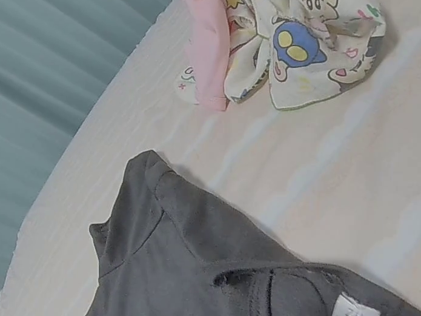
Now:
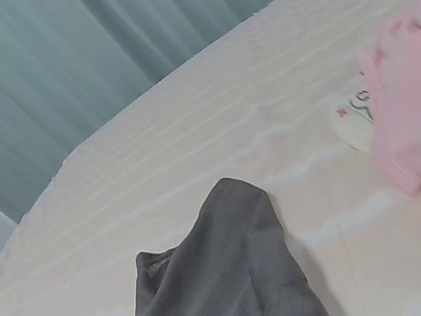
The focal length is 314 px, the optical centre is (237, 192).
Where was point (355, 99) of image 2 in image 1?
[185, 75]
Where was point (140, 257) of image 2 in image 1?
[91, 228]
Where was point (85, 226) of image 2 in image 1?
[54, 255]
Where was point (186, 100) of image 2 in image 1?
[100, 133]
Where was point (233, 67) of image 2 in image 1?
[128, 93]
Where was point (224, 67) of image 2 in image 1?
[122, 96]
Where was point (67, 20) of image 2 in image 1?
out of view
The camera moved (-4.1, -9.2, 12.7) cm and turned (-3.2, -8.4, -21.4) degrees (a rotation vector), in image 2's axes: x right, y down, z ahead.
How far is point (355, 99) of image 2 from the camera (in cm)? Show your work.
Match in image 1: (185, 75)
Lens distortion: too large to triangulate
Depth ≈ 22.6 cm
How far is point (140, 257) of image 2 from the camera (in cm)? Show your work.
Match in image 1: (91, 228)
Lens distortion: too large to triangulate
Depth ≈ 26.9 cm
